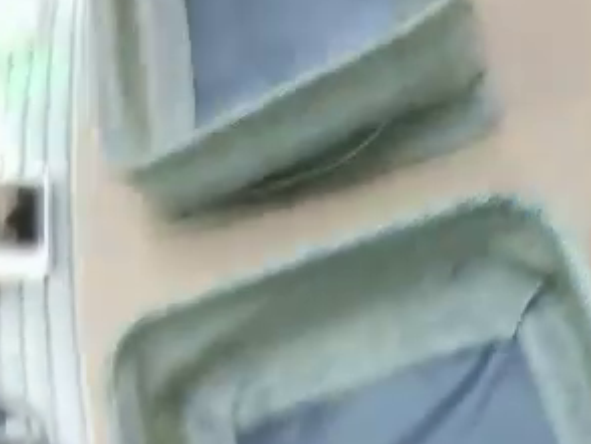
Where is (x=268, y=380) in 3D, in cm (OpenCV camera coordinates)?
(-1.6, 8.4, 38.3)

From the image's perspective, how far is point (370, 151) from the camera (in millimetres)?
431

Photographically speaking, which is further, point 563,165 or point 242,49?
point 242,49

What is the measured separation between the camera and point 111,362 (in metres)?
0.333

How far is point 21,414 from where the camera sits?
0.605 meters

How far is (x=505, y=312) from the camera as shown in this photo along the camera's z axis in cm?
35.4

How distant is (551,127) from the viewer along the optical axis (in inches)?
16.12

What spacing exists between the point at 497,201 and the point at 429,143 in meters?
0.124

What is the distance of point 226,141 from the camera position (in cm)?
37.6

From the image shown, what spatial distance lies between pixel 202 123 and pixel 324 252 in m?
0.200

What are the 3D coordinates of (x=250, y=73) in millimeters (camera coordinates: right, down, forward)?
(-33, -102, 495)

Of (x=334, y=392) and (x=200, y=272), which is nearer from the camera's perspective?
(x=334, y=392)

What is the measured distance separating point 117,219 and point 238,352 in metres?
0.155

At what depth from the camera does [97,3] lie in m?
0.481

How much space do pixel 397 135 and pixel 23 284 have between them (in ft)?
1.385

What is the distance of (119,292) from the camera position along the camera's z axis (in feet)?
1.492

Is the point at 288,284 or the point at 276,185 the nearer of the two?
the point at 288,284
